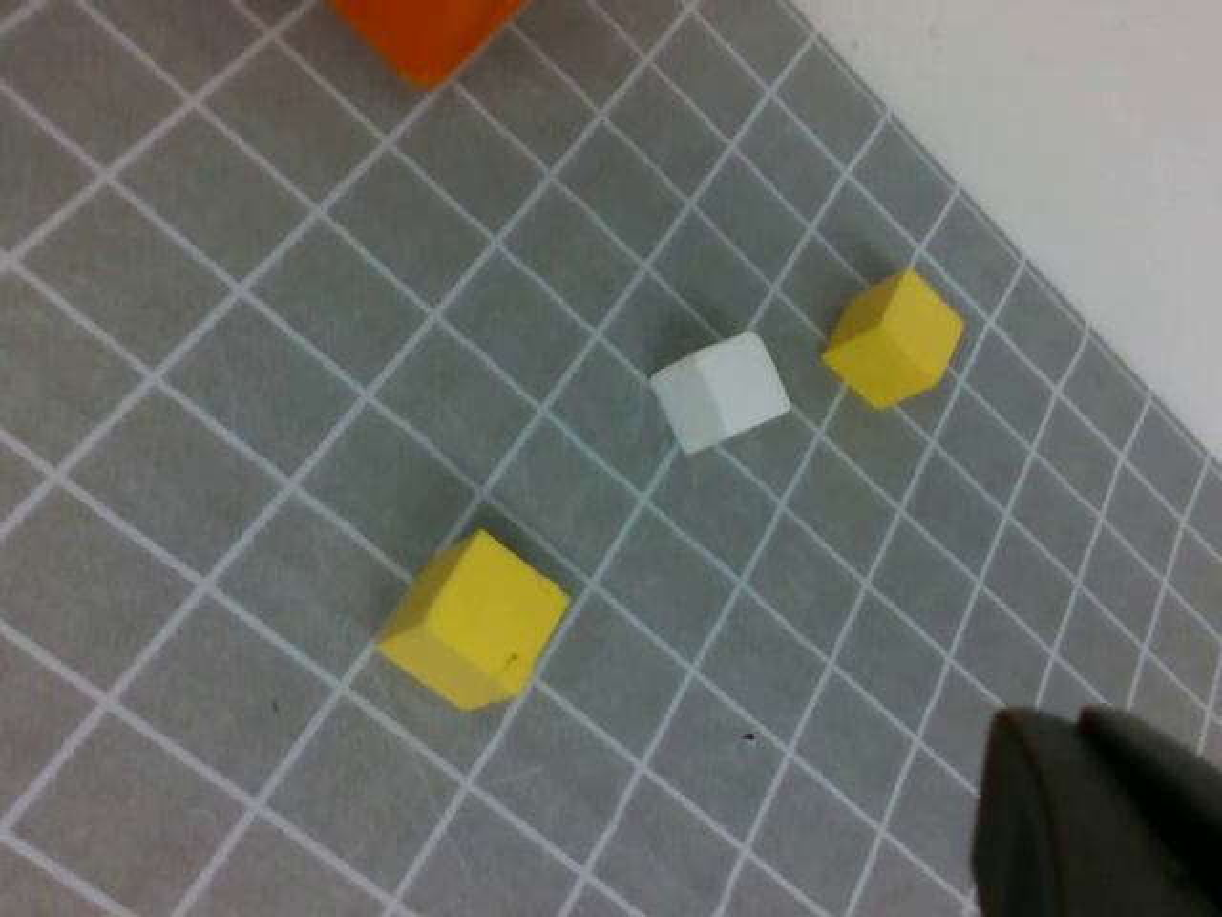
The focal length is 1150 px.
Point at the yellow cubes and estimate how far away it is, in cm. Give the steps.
Pixel: (474, 619)
Opposite edges: (432, 691), (520, 559)
Span in pixels = sqrt((520 - 432)^2 + (691 - 559)^2) = 159 px
Actual span ≈ 4.9 cm
Distance from the camera = focal length * actual span / span in pixels = 1150 * 4.9 / 159 = 35.4 cm
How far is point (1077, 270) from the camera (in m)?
0.566
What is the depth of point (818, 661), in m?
0.434
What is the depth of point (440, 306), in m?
0.387
